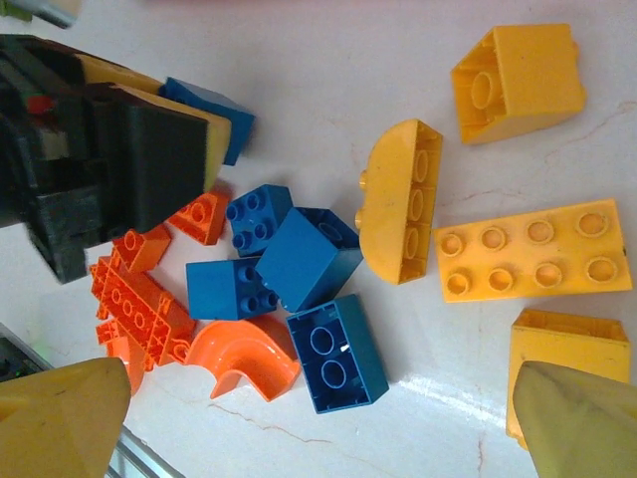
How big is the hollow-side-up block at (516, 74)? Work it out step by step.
Actual span ≈ 3.7 cm
Endpoints: (509, 26), (525, 132)
Span in pixels = √((525 − 509)² + (132 − 26)²) = 107 px
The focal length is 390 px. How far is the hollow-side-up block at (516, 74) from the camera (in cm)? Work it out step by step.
Distance from the camera = focal length × actual span / span in pixels = 390 × 3.7 / 107 = 13.5 cm
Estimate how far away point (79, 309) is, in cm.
35.8
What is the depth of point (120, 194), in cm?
16.2
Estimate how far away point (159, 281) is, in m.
0.286
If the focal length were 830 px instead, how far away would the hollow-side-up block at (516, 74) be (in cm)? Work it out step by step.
Distance from the camera = focal length × actual span / span in pixels = 830 × 3.7 / 107 = 28.7 cm
